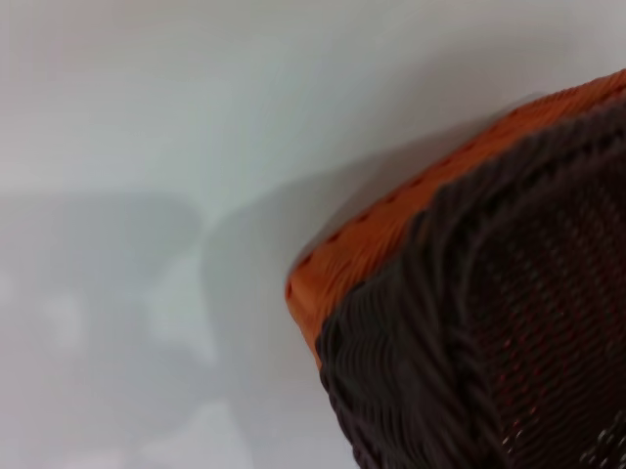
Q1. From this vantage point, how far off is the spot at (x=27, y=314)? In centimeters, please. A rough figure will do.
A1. 30 centimetres

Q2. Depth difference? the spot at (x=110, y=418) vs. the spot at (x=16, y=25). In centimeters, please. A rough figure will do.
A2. 8 centimetres

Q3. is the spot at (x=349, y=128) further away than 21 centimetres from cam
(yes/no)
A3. yes

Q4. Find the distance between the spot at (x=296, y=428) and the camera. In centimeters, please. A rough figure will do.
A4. 42 centimetres

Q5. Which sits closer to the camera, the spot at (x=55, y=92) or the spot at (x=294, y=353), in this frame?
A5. the spot at (x=55, y=92)

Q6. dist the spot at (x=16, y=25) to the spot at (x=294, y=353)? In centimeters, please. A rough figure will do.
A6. 25 centimetres

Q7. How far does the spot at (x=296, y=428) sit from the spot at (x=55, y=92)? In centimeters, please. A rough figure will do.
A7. 27 centimetres

